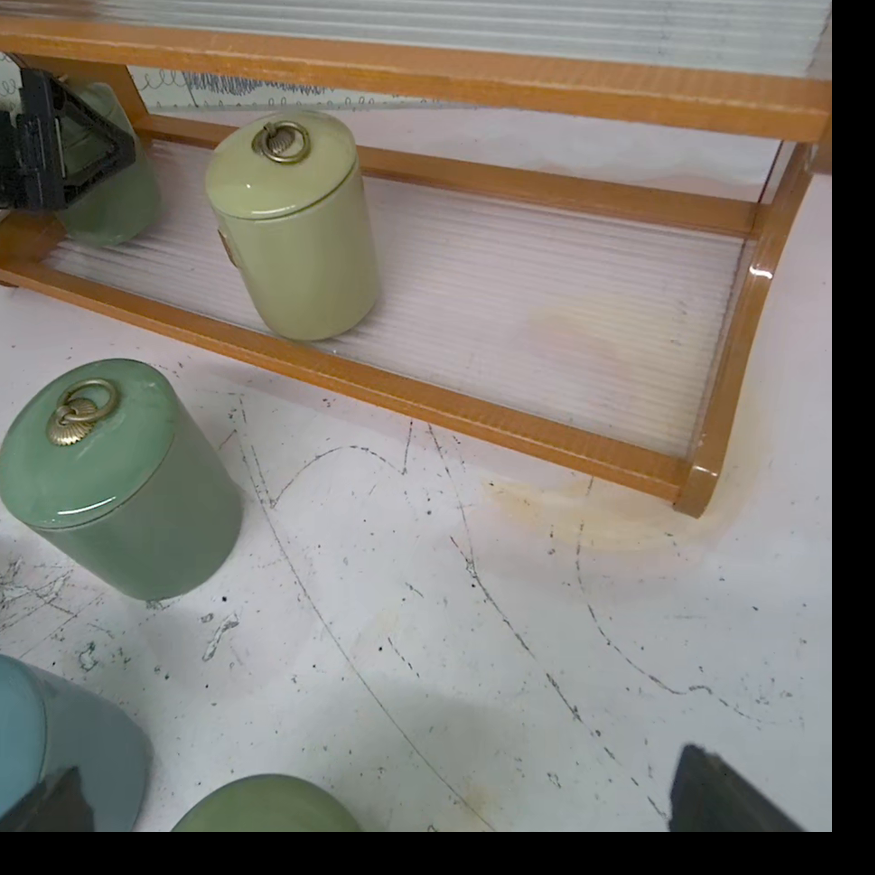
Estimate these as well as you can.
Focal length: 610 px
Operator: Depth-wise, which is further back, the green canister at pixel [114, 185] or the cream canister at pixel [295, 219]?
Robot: the green canister
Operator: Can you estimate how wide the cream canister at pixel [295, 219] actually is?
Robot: 3.0 inches
